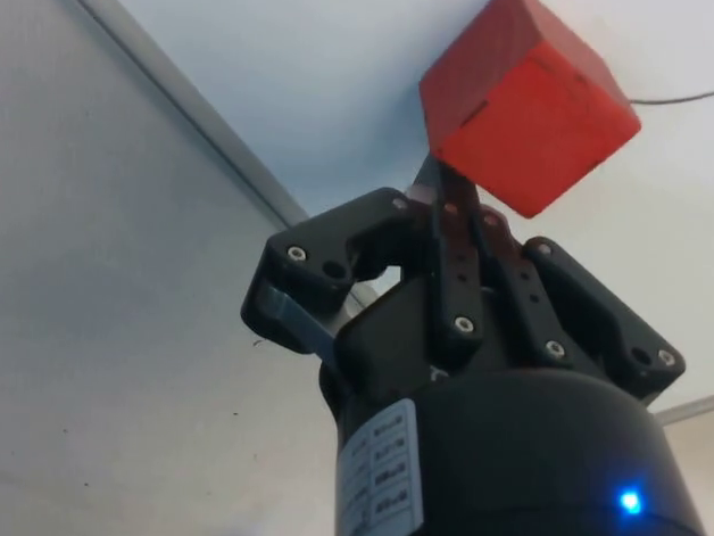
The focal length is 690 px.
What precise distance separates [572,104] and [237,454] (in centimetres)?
36.9

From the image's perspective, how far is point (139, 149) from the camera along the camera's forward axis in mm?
307

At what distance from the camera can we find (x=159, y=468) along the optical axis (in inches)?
19.49

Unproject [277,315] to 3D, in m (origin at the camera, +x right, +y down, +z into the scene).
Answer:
(-0.018, 0.011, 0.160)

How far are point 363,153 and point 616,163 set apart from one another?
112 mm

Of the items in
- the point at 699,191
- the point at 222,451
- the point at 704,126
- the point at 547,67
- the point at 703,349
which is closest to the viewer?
the point at 547,67

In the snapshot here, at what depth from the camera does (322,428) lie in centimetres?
46.5

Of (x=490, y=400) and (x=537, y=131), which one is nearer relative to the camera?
(x=490, y=400)

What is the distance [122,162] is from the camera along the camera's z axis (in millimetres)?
311

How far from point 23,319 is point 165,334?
7.6 centimetres

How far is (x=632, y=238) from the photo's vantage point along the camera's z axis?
1.116 ft

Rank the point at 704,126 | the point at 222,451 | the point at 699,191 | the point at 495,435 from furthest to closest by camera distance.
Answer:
the point at 222,451 > the point at 699,191 > the point at 704,126 > the point at 495,435

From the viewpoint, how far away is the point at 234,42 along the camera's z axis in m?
0.267

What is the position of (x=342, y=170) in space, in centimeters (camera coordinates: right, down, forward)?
(-0.6, -4.4, 30.9)

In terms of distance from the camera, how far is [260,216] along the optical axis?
33.4 centimetres

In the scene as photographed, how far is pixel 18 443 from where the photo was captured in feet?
1.534

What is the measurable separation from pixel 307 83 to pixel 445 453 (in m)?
0.202

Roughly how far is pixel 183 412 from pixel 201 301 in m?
0.109

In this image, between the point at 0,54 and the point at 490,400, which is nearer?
the point at 490,400

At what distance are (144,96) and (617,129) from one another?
18.7 centimetres

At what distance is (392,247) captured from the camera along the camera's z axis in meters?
0.193

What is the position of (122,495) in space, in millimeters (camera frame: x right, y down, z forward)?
(-176, 170, 520)

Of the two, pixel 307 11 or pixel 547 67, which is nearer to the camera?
pixel 547 67
